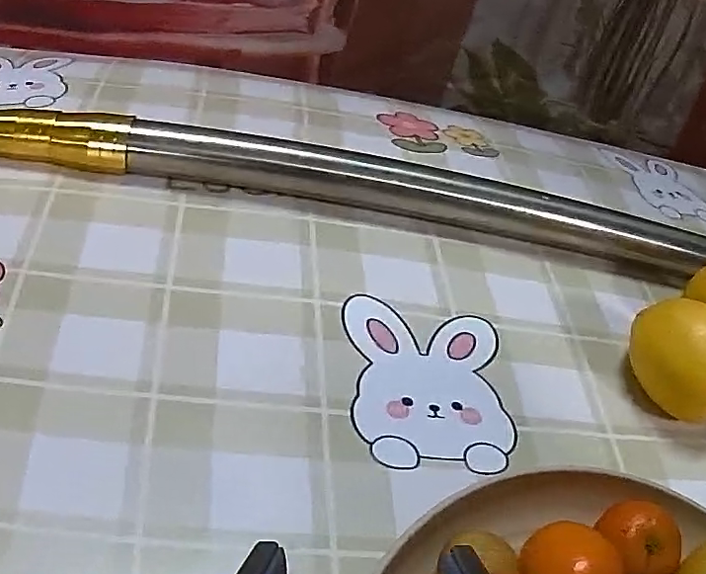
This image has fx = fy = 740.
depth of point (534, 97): 0.749 metres
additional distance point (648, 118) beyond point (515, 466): 0.491 metres
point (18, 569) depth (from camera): 0.208 metres
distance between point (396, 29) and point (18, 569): 0.597 metres
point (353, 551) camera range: 0.245 metres
